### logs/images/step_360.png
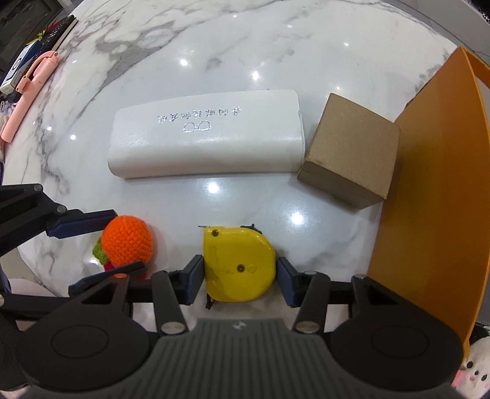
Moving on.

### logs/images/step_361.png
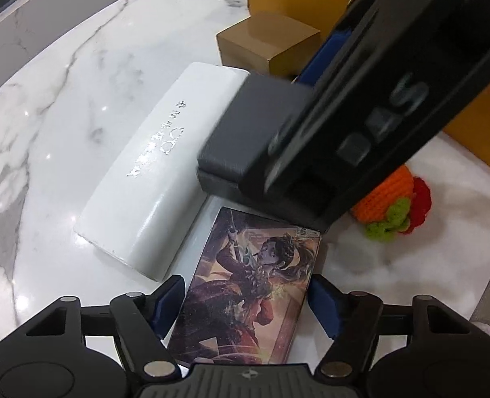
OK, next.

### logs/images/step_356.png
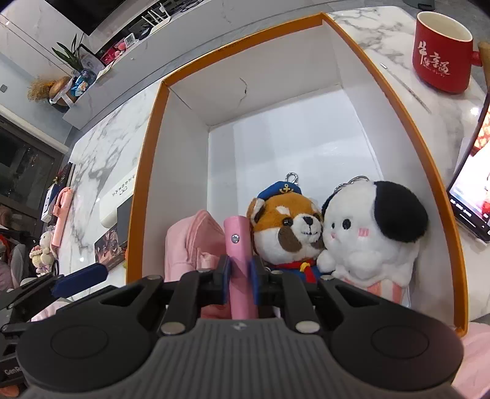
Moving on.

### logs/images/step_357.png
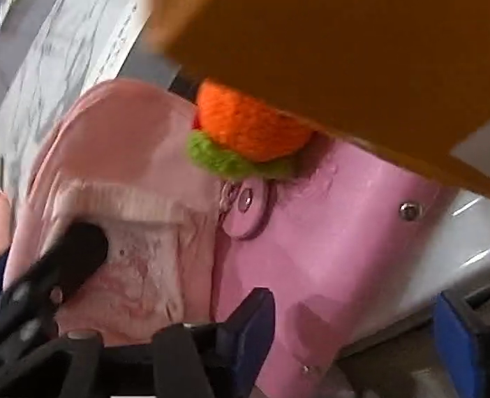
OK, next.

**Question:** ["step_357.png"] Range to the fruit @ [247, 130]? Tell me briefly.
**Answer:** I'd estimate 168 mm.

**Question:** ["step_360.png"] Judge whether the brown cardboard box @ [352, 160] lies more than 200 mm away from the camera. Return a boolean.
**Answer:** false

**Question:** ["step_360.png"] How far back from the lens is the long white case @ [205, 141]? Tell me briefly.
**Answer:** I'd estimate 152 mm.

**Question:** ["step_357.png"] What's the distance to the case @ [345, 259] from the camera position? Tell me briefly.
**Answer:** Approximately 169 mm.

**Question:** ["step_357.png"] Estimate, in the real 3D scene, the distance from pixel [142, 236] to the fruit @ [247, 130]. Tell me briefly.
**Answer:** My estimate is 73 mm.

